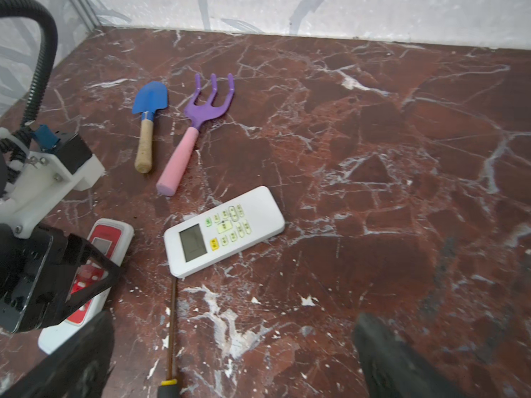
> With the photo rotated by one half turn, is the white remote control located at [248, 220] to the left or right of the blue shovel?
Left
> If the blue shovel were dragged vertically to the bottom of the photo, would the bottom-left quarter contain it?
Yes
> If the camera's view of one object were obstructed by the other after lining them up, which would be getting obstructed, the blue shovel or the white remote control?
The blue shovel
